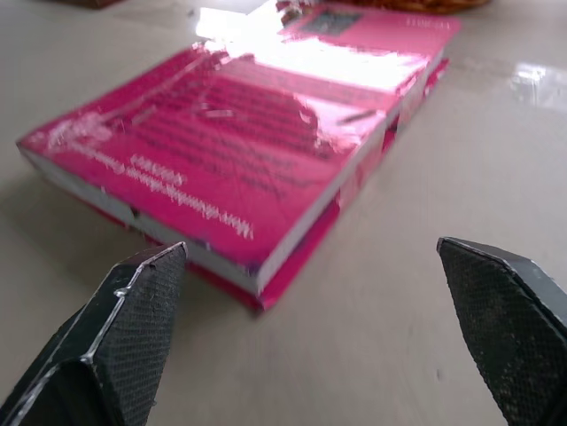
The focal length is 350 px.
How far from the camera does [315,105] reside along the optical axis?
177 millimetres

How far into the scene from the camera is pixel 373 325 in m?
0.126

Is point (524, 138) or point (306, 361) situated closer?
point (306, 361)

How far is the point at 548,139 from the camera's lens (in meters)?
0.195

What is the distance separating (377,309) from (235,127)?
104 millimetres

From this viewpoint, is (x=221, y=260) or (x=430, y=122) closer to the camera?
(x=221, y=260)

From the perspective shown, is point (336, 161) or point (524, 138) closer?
point (336, 161)

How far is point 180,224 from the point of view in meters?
0.124

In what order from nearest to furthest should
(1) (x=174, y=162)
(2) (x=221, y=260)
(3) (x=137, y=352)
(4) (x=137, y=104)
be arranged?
(3) (x=137, y=352), (2) (x=221, y=260), (1) (x=174, y=162), (4) (x=137, y=104)

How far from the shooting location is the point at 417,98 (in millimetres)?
214

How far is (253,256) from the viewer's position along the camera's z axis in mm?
113

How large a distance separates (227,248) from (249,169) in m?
0.042

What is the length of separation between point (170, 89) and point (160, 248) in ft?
0.466

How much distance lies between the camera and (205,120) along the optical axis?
175 mm

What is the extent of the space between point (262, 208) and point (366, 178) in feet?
0.236

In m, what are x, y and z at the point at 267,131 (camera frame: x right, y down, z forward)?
(-0.005, -0.038, 0.163)

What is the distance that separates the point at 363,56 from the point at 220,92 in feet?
0.307

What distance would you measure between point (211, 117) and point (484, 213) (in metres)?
0.139

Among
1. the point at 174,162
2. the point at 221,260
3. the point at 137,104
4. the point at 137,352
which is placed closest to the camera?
the point at 137,352

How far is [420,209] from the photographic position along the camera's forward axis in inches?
6.46

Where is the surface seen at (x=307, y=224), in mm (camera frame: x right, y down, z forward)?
(11, 4, 132)

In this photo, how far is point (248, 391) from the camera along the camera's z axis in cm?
11.2

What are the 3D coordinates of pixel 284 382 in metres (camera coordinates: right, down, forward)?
(0.002, 0.056, 0.114)
